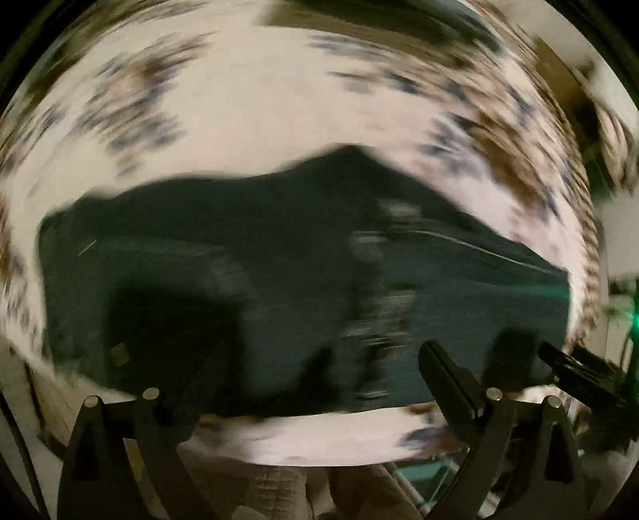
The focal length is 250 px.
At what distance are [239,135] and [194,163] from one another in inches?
1.98

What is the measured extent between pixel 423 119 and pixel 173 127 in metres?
0.28

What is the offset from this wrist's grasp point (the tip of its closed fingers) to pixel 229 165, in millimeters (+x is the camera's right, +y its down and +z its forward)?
(-84, -131, 69)

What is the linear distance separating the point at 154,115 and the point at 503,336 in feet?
1.53

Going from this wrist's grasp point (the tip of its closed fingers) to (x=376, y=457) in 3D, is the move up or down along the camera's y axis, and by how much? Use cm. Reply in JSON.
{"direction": "down", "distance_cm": 17.9}

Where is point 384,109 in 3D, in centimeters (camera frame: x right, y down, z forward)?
(7.0, -17.9, 22.3)

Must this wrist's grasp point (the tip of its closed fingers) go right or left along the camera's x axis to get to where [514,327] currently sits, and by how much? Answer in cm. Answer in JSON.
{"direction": "right", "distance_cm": 22.3}

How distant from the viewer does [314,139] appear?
20.8 centimetres

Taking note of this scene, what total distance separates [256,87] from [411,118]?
176mm

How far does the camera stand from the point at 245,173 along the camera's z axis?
20.0cm

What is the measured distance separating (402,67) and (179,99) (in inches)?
11.33

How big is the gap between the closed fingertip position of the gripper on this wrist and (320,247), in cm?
8.6

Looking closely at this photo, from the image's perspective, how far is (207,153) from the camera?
0.643 ft

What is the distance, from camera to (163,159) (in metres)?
0.19

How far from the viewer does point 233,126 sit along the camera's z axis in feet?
0.66

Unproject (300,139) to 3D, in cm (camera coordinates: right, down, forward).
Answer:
(-1.9, -12.4, 20.6)

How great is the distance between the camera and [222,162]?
0.20 metres

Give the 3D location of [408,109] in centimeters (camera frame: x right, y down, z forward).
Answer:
(10.2, -18.8, 22.8)

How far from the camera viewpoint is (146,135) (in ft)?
0.61

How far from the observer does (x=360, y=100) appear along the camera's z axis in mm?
220

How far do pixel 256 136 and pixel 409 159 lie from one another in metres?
0.15

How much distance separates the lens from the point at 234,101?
0.20 m
